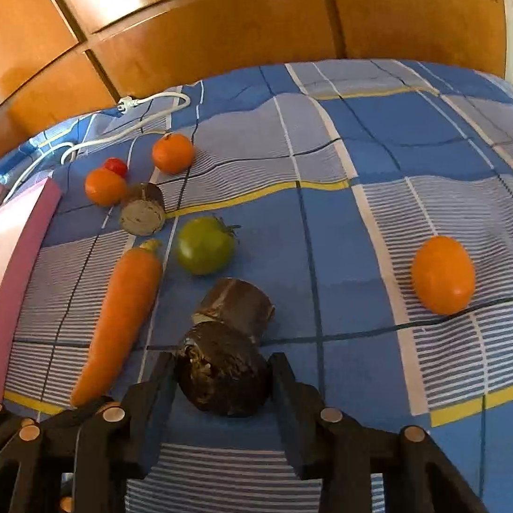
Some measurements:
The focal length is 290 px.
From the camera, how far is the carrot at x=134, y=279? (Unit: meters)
~0.155 meters.
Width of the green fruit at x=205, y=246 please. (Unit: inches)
~1.3 inches.
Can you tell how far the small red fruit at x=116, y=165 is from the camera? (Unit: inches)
~9.9 inches.
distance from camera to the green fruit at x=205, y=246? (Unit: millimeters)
~150 millimeters.
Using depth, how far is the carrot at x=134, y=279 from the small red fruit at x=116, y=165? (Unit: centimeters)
~15.8 centimeters.
